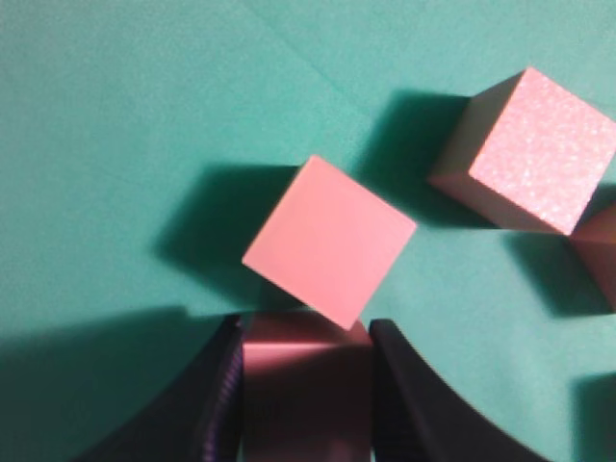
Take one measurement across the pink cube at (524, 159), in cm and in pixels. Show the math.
Real span ≈ 4.0 cm
Endpoints: (492, 221), (562, 88)
Span in the image = √((562 - 492)² + (221 - 88)²) = 150 px
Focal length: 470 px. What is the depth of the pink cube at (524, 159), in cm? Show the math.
Depth = focal length × real span / span in the image = 470 × 4.0 / 150 = 12.5 cm
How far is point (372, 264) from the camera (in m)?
0.11
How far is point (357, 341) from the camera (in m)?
0.10
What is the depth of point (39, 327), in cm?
12.9
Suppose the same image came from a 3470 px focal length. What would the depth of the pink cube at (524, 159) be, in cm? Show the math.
Depth = focal length × real span / span in the image = 3470 × 4.0 / 150 = 92.5 cm
